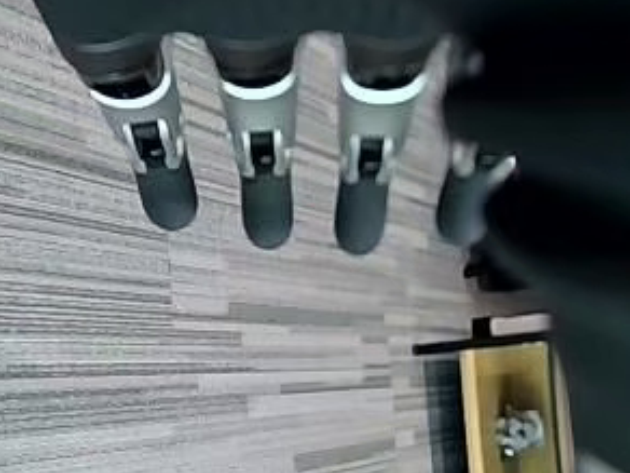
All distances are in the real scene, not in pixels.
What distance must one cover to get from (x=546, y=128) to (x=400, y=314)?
50.22 inches

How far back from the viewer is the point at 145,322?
84.4 centimetres

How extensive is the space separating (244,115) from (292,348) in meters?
0.924

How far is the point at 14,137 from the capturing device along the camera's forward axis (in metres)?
0.767

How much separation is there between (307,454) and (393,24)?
39.60 inches

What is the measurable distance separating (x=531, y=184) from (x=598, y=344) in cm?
1.9

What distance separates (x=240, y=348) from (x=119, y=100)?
0.856 m

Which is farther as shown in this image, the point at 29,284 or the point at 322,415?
the point at 322,415

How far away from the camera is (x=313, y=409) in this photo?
1061 mm

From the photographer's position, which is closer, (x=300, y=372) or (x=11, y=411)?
(x=11, y=411)

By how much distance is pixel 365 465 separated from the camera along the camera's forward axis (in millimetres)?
1139

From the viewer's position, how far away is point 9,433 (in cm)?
68.9

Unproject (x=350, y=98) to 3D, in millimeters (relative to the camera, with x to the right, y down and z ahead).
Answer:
(7, -24, 128)

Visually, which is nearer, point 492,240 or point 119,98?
point 492,240

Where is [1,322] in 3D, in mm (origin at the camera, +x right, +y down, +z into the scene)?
(-317, 90, 709)

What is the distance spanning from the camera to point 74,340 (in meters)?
0.766

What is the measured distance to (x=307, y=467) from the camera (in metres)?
1.020

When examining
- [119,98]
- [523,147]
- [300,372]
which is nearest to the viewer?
[523,147]

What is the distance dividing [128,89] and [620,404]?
94 millimetres

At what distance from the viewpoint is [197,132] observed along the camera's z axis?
0.979m

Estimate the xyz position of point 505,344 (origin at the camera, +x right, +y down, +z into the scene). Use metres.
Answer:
(0.356, 0.199, 1.219)

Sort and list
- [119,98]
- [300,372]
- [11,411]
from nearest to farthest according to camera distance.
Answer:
[119,98] < [11,411] < [300,372]

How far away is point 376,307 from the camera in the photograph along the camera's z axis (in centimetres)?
125.2
